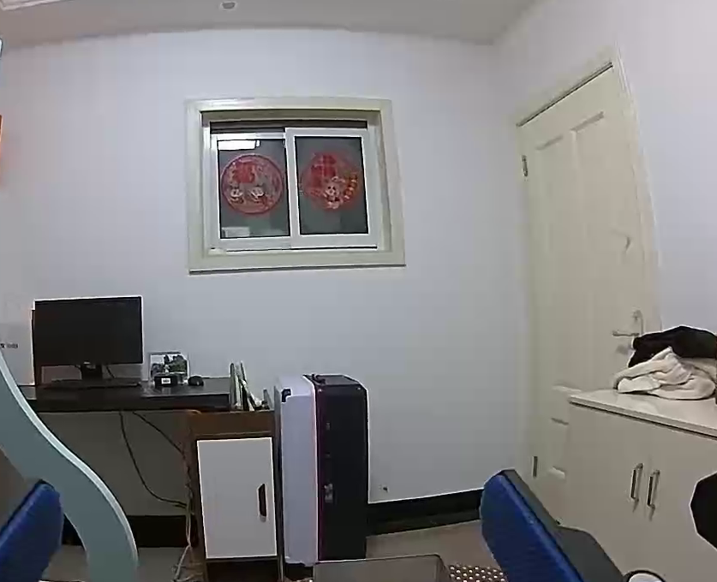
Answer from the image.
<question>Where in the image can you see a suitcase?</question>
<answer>(325, 471)</answer>
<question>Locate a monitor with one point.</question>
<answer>(88, 334)</answer>
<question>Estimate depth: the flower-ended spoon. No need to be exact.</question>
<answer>Flower-ended spoon not found</answer>
